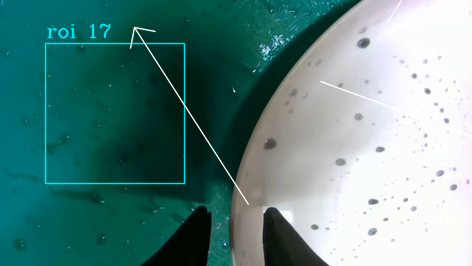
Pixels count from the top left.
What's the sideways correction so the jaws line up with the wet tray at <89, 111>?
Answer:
left by 5.7 cm
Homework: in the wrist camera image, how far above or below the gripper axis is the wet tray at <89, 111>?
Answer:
up by 3.9 cm
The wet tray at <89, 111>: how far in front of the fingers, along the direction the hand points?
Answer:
approximately 1.6 cm
